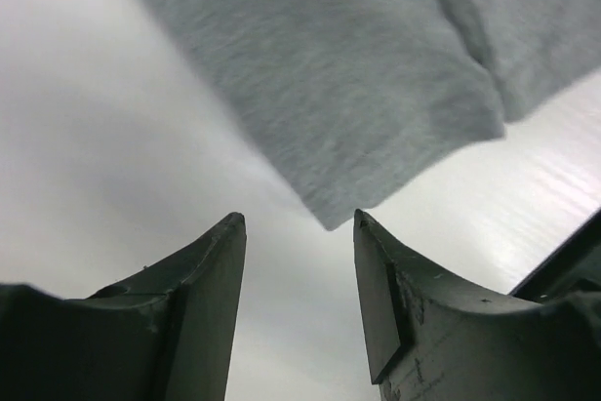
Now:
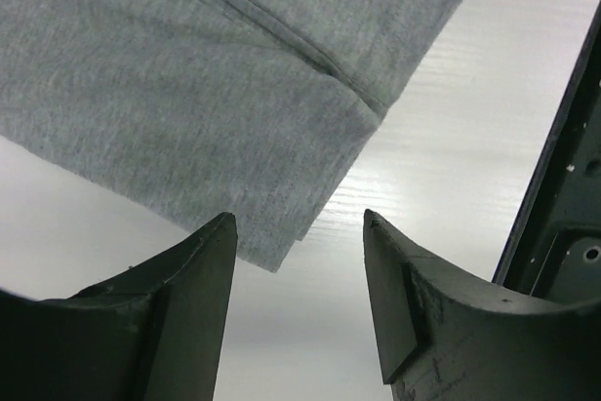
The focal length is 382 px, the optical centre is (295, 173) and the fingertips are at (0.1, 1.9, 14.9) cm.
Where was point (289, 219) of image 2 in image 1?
[370, 186]
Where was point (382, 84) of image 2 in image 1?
[519, 99]
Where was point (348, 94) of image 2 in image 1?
[493, 94]
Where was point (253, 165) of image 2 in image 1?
[359, 120]
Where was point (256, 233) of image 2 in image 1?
[333, 187]
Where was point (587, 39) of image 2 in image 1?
out of view
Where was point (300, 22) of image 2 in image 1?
[481, 6]
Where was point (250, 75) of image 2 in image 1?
[418, 33]
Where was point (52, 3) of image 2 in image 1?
out of view
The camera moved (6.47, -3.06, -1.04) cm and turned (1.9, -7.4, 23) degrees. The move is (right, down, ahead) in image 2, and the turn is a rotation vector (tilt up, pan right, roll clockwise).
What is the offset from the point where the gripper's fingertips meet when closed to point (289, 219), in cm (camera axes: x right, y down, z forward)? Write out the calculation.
In image 1: (370, 186)
Lens distortion: small
Without the rotation = (370, 186) rotated by (-1.9, 7.4, -23) degrees = (423, 158)
Shift in x = 423 - 289 = 134 px
Pixels from centre = 423 - 295 = 128 px
Depth = (focal length * move right - pixels from centre * move ahead) / shift = (382 * 6.47 - 128 * (-1.04)) / 134 = (2471.54 - (-133.12)) / 134 = 2604.66 / 134 = 19.4 cm
Right of the camera = (x - centre x) * depth / focal length = (289 - 295) * 19.4 / 382 = -0.3 cm
Down from the camera = (y - centre y) * depth / focal length = (219 - 173) * 19.4 / 382 = 2.3 cm
Offset = (right, down, depth) - fingertips = (-0.3, 2.3, 19.4) - (0.1, 1.9, 14.9) = (-0.4, 0.4, 4.5) cm
Between the fingers? no
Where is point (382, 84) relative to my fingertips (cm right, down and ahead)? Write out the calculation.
In image 1: (519, 99)
Lens distortion: small
Without the rotation = (519, 99) rotated by (-1.9, 7.4, -23) degrees = (537, 9)
Shift in x = 537 - 382 = 155 px
Pixels from centre = 537 - 295 = 242 px
Depth = (focal length * move right - pixels from centre * move ahead) / shift = (382 * 6.47 - 242 * (-1.04)) / 155 = (2471.54 - (-251.68)) / 155 = 2723.22 / 155 = 17.6 cm
Right of the camera = (x - centre x) * depth / focal length = (382 - 295) * 17.6 / 382 = 4.0 cm
Down from the camera = (y - centre y) * depth / focal length = (84 - 173) * 17.6 / 382 = -4.1 cm
Offset = (right, down, depth) - fingertips = (4.0, -4.1, 17.6) - (0.1, 1.9, 14.9) = (3.9, -6.0, 2.7) cm
Between the fingers? no
